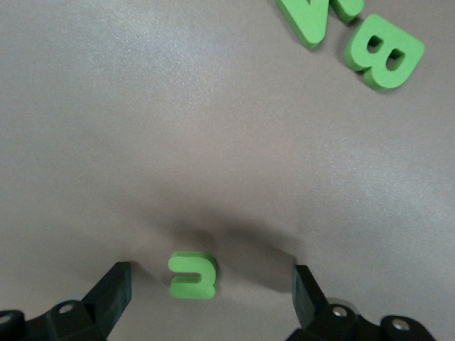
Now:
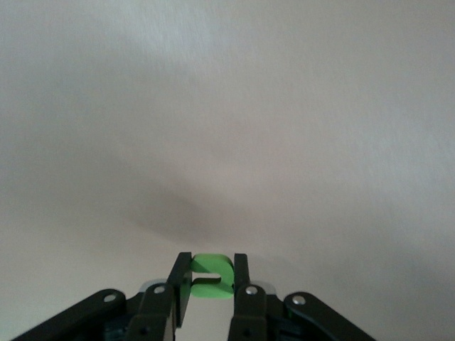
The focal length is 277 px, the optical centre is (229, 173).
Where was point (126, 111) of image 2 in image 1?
[192, 328]
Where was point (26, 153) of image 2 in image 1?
out of view
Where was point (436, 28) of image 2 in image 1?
out of view
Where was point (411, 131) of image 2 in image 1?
out of view
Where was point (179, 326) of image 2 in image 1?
on the gripper
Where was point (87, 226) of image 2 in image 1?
out of view
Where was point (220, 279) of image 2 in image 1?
moved
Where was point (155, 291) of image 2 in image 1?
on the gripper
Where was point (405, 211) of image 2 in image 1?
out of view
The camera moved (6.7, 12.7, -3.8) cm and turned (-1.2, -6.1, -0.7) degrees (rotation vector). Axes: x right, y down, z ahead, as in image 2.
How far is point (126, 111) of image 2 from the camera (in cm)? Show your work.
In image 1: (192, 328)
Lens distortion: small
Without the rotation = (192, 328) rotated by (1.2, 6.1, 0.7) degrees = (220, 319)
Shift in y = 319 − 111 = 208 px
Pixels from centre = 319 − 173 = 146 px
Depth = (focal length × move down − pixels from centre × move ahead) / shift = (277 × 12.7 − 146 × (-3.8)) / 208 = (3517.9 − (-554.8)) / 208 = 4072.7 / 208 = 19.6 cm
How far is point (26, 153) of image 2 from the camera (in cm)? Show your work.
In image 1: out of view, so can't triangulate
Depth ≈ 20.8 cm
